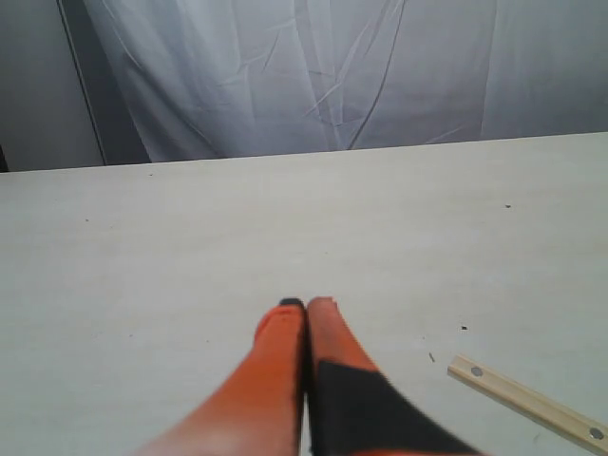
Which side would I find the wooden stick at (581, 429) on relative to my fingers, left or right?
Right
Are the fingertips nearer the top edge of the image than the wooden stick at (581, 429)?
Yes
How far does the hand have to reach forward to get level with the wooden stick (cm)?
12.7 cm
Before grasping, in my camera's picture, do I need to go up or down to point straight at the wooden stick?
Down
